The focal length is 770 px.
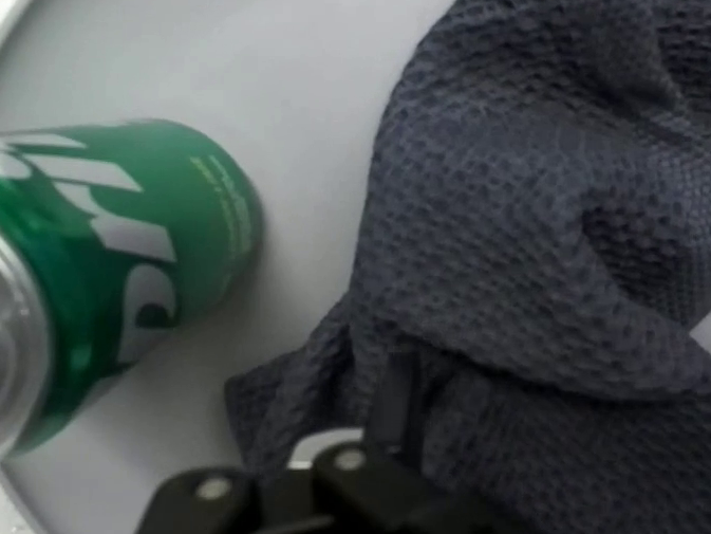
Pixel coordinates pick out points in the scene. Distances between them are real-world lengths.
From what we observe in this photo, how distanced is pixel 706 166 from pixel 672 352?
0.055m

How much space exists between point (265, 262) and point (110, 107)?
0.193 feet

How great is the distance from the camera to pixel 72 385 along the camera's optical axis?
0.140 metres

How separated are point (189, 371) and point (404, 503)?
0.158m

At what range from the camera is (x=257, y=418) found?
0.234 meters

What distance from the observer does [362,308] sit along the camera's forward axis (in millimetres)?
201

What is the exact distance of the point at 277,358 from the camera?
0.238 meters

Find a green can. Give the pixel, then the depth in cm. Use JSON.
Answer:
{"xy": [76, 258], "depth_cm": 13.9}

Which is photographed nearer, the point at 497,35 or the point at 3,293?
the point at 3,293

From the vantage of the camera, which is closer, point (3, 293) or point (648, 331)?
point (3, 293)

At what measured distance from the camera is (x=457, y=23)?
7.60 inches

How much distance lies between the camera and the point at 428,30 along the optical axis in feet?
0.694

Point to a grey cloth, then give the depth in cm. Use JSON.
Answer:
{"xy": [500, 196], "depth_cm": 18.1}

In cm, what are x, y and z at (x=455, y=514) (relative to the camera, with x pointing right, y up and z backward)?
(1.2, -3.0, -9.2)

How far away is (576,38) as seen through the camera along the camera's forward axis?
0.183 m

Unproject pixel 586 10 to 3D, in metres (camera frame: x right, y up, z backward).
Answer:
(0.054, 0.060, -0.176)

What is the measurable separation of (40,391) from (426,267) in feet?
0.298

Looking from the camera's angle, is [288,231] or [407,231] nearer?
[407,231]

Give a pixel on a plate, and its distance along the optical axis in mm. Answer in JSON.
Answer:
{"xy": [277, 26], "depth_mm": 217}

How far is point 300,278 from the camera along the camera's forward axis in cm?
23.5
